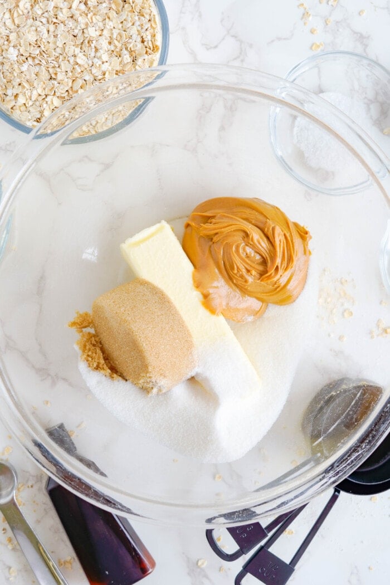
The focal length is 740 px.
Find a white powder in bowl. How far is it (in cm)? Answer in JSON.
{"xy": [200, 409], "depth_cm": 44.6}
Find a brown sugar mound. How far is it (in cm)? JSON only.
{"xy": [144, 336], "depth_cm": 43.5}
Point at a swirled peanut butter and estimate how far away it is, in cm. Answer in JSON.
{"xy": [245, 256], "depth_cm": 44.4}
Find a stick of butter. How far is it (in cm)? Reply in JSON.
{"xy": [199, 321], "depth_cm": 44.3}
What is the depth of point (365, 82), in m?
0.492
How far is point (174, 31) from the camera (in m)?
0.469
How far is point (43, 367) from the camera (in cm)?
46.3
